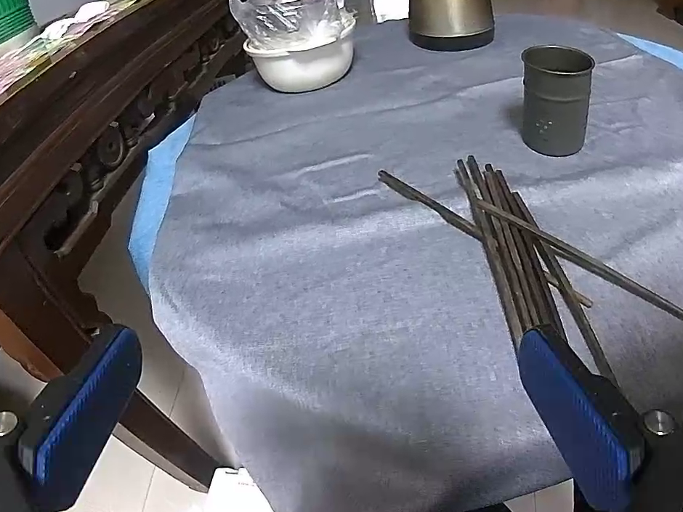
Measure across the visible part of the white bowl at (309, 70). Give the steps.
True size ≈ 14.7 cm
Opposite edges: (258, 70), (353, 53)
Size in the image = √((353 − 258)² + (70 − 53)²) = 97 px
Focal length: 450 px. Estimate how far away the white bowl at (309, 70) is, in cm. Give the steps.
Distance from the camera = focal length × true size / size in the image = 450 × 14.7 / 97 = 68.2 cm
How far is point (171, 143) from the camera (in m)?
0.62
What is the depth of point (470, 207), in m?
0.38
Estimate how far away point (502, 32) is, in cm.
73.4
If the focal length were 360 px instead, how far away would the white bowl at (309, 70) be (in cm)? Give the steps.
Distance from the camera = focal length × true size / size in the image = 360 × 14.7 / 97 = 54.6 cm
